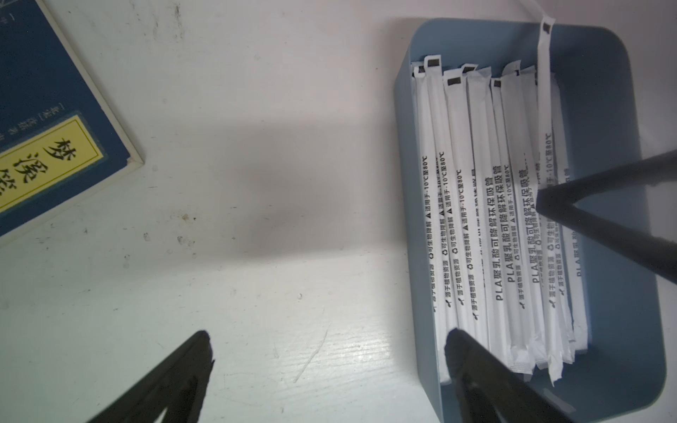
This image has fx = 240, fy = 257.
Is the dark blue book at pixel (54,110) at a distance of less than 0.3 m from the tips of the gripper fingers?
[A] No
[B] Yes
[B]

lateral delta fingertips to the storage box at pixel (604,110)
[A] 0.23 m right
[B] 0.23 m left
[A]

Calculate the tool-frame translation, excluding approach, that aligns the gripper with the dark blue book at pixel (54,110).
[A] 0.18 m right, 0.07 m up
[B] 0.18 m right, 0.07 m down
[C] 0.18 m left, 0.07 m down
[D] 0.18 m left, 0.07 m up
[D]

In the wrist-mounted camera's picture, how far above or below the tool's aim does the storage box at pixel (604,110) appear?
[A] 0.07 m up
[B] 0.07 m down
[A]

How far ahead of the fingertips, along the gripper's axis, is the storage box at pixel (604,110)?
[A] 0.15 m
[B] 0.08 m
[A]

